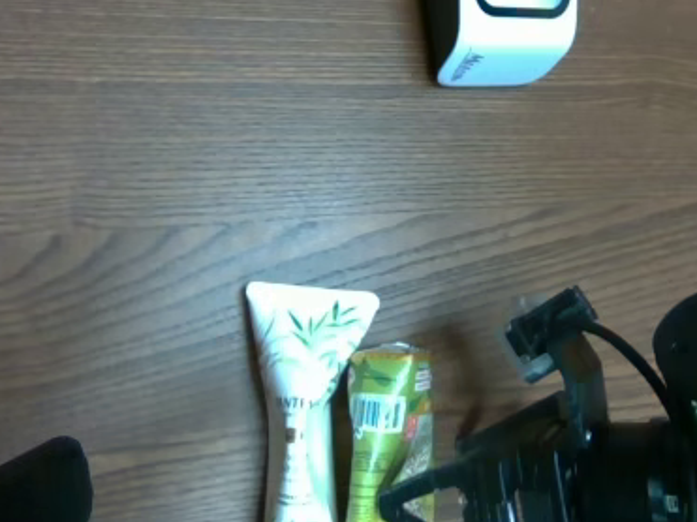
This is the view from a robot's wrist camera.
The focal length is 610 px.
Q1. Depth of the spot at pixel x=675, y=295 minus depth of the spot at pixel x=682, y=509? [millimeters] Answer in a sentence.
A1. The distance from the camera to the spot at pixel x=675, y=295 minus the distance to the spot at pixel x=682, y=509 comes out to 219mm.

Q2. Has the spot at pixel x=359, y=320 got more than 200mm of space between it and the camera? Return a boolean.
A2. true

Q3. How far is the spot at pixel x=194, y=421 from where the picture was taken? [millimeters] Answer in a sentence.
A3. From the lens, the spot at pixel x=194, y=421 is about 359mm away.

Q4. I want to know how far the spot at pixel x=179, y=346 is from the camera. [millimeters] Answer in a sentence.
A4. The spot at pixel x=179, y=346 appears at a camera distance of 362mm.

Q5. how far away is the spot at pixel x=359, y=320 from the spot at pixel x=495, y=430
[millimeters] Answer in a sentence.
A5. The estimated distance from the spot at pixel x=359, y=320 to the spot at pixel x=495, y=430 is 104mm.

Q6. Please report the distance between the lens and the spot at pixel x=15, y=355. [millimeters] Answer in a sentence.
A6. From the lens, the spot at pixel x=15, y=355 is about 339mm away.

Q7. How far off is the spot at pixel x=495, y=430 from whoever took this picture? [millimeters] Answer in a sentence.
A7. Looking through the camera, the spot at pixel x=495, y=430 is about 356mm away.

